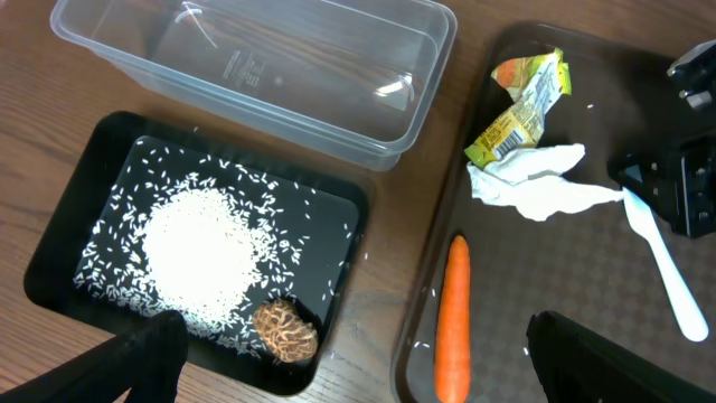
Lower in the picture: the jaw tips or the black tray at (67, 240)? The jaw tips are lower in the picture.
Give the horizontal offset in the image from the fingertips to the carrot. Just about 8.1 centimetres to the right.
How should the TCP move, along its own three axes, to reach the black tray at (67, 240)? Shift 27.7 centimetres to the left, 11.0 centimetres down and 21.8 centimetres forward.
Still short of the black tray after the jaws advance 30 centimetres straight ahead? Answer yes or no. no
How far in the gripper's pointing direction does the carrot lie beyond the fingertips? 16.7 centimetres forward.
